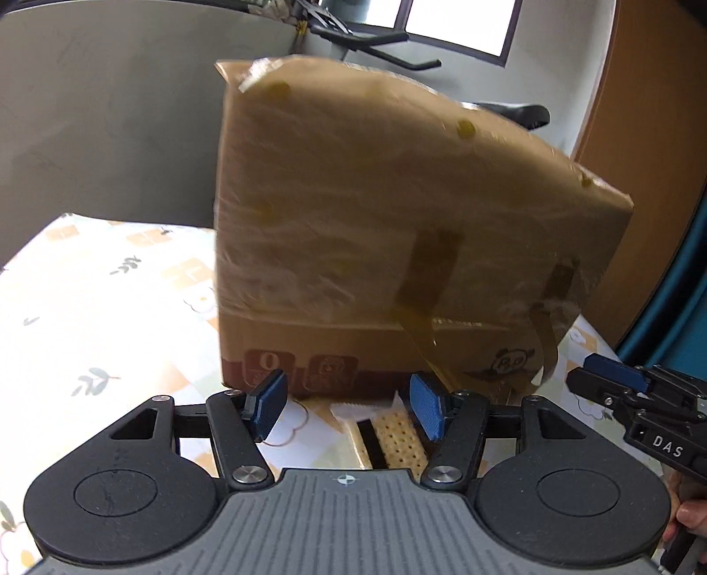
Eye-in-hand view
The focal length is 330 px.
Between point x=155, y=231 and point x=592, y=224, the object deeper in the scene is point x=155, y=231.
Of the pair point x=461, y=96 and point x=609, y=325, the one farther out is point x=461, y=96.
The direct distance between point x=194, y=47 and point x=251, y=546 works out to 129 cm.
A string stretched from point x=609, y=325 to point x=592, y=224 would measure 59 cm.
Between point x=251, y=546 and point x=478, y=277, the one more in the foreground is point x=251, y=546.
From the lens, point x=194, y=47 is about 80 cm away.
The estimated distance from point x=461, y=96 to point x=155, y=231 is 112 cm.
